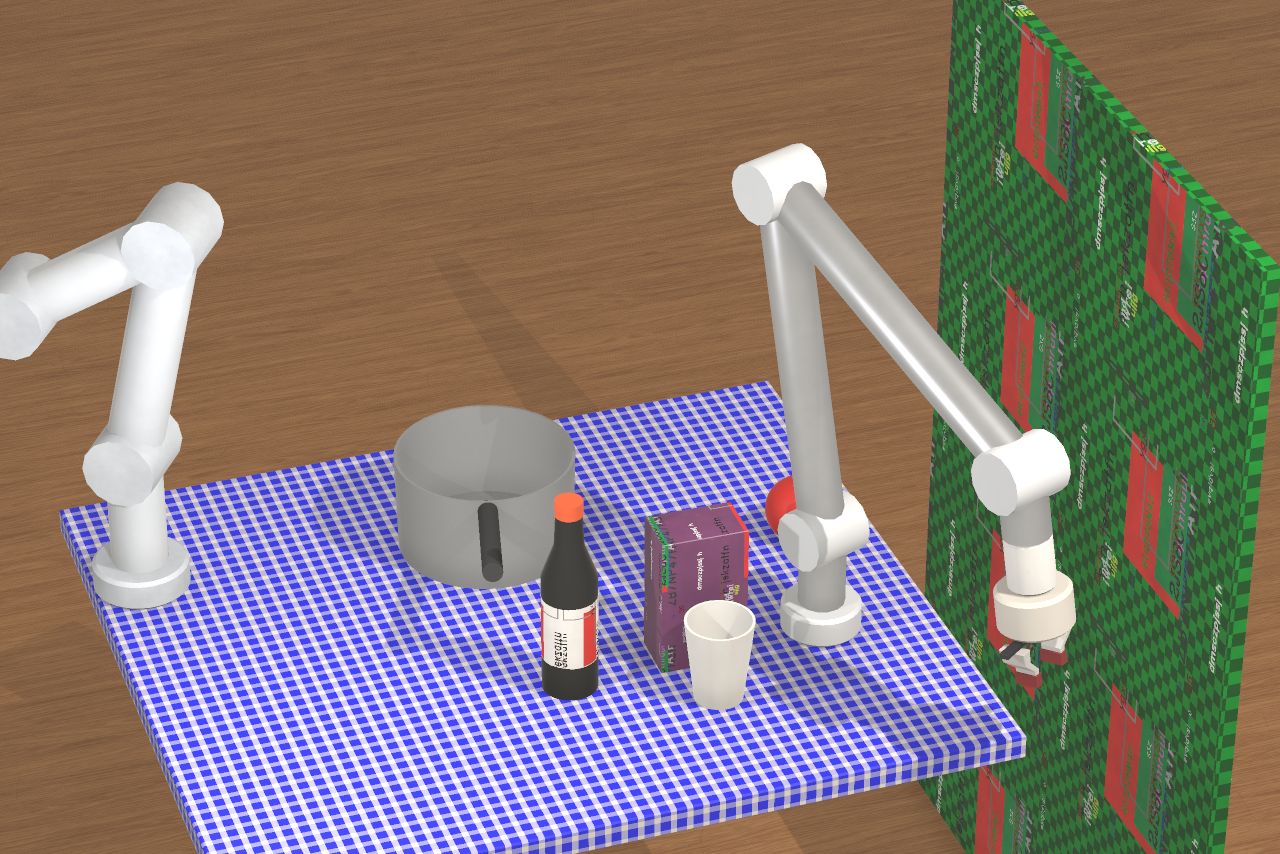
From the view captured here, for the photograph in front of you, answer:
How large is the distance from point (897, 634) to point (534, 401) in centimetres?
171.6

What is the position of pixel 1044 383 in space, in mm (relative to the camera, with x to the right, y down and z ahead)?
(456, -49, 4635)

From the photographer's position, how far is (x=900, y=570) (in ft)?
14.848

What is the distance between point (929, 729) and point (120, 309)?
234.1cm

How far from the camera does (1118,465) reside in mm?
4475

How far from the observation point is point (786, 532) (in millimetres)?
4361

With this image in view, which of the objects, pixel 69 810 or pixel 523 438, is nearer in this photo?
pixel 523 438

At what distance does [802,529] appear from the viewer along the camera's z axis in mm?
4335

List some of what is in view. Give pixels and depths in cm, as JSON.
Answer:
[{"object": "pot", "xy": [481, 494], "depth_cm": 464.6}, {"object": "bottle", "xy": [569, 607], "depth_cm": 425.4}]

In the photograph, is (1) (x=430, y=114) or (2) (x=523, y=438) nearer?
(2) (x=523, y=438)

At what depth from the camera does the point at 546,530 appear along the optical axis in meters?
4.484

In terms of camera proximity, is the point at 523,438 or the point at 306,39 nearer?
the point at 523,438

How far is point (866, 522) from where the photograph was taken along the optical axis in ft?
14.307

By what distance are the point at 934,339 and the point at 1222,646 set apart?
1.604ft

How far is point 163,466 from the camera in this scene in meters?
4.390

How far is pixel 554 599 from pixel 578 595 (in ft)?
0.085

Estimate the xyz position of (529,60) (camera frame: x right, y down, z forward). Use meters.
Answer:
(-0.188, -0.624, 6.998)

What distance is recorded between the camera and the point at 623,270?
639.0cm
